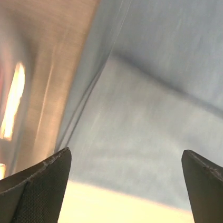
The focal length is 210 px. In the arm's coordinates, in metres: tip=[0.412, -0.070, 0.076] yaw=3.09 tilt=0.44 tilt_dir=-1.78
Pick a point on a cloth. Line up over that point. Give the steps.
Cloth: pixel (185, 121)
Where the gripper would land: (123, 118)
Error right in the image ≈ 0.063 m
Error up in the image ≈ -0.005 m
Image right, in the arm's axes = (cos(yaw), sin(yaw)) = (cos(3.09), sin(3.09)) = (-0.999, 0.052)
Image up, in the arm's axes = (-sin(yaw), cos(yaw)) = (-0.052, -0.999)
Move = error right * image right + error up * image up = 0.063 * (-0.999, 0.052) + (-0.005) * (-0.052, -0.999) = (-0.063, 0.008) m
Target = tip + move = (0.412, -0.070) + (-0.063, 0.008) = (0.349, -0.062) m
Length of the move = sqrt((-0.063)^2 + 0.008^2) = 0.064 m
Already lined up (within 0.02 m)? 0.064 >= 0.02, so no
